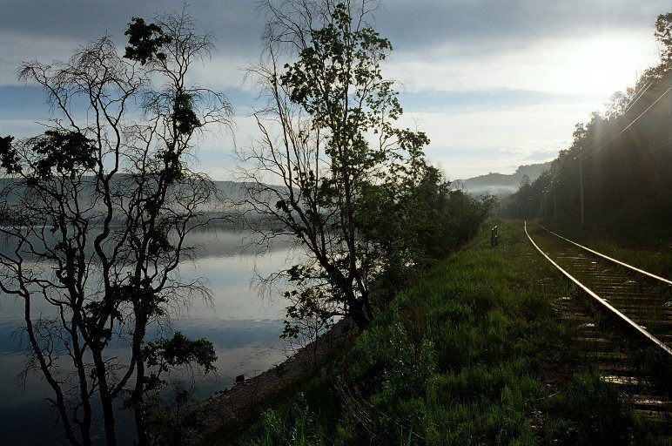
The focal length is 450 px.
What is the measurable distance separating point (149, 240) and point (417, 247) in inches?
419

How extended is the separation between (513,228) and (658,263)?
38.7 m

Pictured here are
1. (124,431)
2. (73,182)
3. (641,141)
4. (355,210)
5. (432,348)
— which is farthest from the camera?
(641,141)

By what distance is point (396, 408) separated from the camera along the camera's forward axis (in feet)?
17.7

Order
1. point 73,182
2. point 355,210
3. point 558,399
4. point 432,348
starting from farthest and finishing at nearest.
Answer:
point 355,210 > point 73,182 > point 432,348 > point 558,399

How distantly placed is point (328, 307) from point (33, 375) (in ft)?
79.4

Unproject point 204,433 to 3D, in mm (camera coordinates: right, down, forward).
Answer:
(-5940, 9468, 20281)

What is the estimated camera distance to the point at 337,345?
859 inches

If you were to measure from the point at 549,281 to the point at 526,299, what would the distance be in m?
3.17

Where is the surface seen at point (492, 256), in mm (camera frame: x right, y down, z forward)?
(6576, 1411, 18953)

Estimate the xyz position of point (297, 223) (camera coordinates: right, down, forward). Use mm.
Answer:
(-1505, 17, 17500)

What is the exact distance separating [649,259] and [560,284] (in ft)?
22.6

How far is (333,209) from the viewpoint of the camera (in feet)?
56.7

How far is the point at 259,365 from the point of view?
30.5 m

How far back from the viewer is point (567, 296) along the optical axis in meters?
10.5

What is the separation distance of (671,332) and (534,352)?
2.33m

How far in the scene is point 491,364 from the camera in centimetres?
652

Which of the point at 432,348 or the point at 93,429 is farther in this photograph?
the point at 93,429

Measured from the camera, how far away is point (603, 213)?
57688mm

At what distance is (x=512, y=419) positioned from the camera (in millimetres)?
4602

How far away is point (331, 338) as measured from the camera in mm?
17875

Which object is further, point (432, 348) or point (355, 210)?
point (355, 210)

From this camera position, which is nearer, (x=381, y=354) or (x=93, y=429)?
(x=381, y=354)
